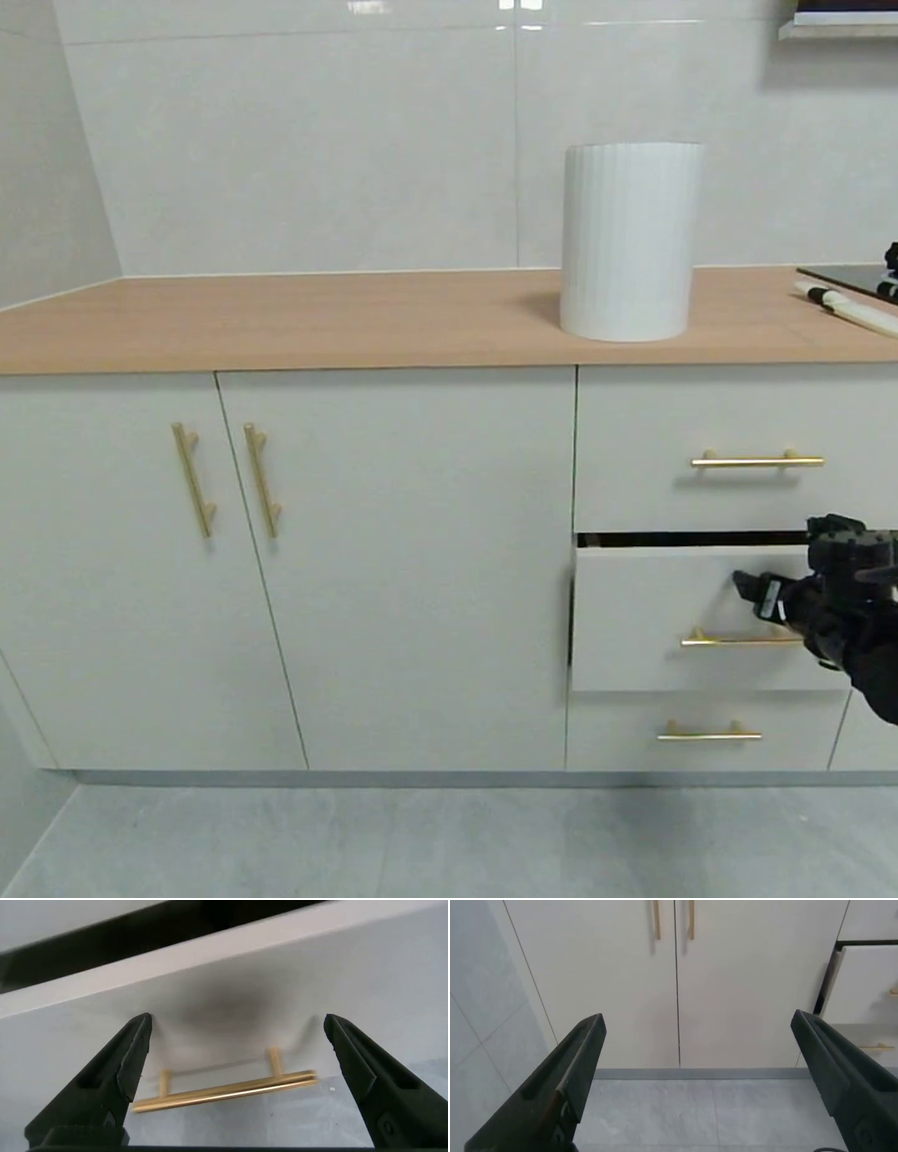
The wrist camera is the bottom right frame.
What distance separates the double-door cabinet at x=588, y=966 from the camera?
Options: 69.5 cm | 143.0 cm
69.5 cm
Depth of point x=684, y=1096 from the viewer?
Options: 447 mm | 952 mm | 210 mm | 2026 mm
952 mm
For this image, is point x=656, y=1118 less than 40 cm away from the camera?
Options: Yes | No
No
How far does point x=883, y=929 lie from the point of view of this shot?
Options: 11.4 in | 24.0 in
24.0 in
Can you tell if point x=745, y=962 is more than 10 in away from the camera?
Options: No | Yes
Yes
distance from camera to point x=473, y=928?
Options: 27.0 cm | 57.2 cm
57.2 cm
